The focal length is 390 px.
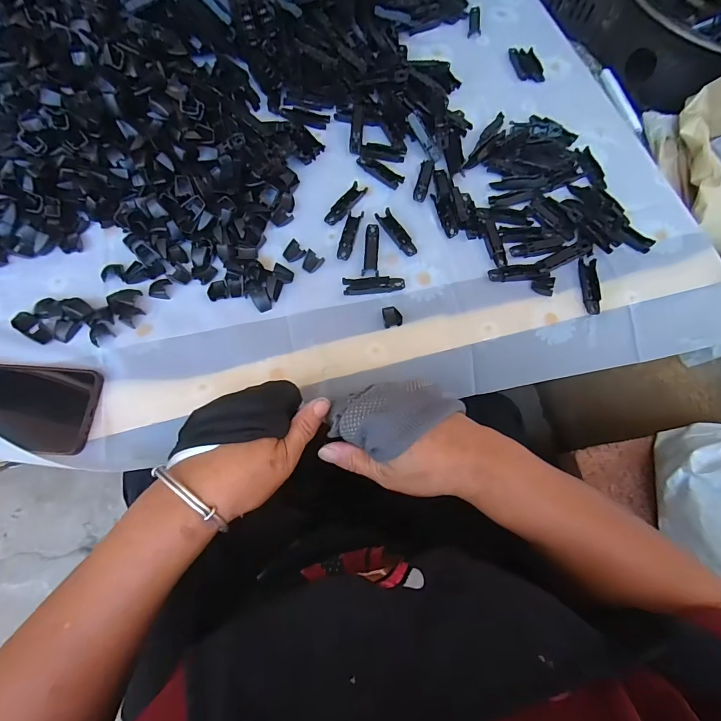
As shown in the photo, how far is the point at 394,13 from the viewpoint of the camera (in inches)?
20.64

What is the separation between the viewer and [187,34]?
1.661ft

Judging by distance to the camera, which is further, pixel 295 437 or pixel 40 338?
pixel 40 338

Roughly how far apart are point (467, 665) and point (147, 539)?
193 millimetres

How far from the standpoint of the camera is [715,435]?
46.3 centimetres

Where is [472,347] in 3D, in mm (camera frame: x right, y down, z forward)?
(116, -13, 403)

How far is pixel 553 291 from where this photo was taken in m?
0.42

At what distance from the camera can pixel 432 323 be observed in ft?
1.33

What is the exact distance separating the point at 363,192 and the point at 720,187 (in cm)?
49.9

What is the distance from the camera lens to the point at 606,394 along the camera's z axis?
2.370 ft

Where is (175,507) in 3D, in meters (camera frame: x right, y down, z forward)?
(-0.116, 0.092, 0.245)

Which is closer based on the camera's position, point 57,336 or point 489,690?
point 489,690

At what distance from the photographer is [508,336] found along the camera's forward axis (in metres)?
0.40

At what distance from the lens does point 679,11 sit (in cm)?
62.5

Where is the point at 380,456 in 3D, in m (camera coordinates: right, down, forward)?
(0.014, 0.070, 0.285)

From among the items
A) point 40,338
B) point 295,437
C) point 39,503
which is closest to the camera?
point 295,437

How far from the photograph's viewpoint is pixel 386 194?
0.46 metres

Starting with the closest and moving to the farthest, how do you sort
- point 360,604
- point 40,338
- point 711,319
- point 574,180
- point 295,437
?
point 360,604
point 295,437
point 40,338
point 711,319
point 574,180

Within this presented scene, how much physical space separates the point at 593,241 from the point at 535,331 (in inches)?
5.04

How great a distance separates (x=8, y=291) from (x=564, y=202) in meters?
0.62

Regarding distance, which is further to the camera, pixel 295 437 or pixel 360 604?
pixel 295 437

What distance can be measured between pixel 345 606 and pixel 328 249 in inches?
13.13

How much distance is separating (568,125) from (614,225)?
0.17m
